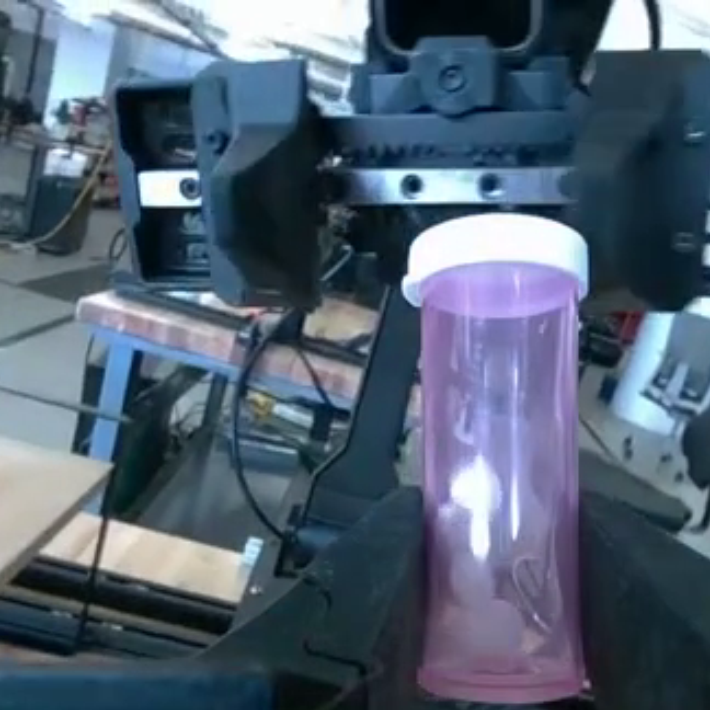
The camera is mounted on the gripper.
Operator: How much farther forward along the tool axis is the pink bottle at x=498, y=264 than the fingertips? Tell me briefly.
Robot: 0.8 centimeters ahead.
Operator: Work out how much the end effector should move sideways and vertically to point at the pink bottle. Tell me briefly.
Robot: Go 0.2 centimeters to the left and 3.9 centimeters up.
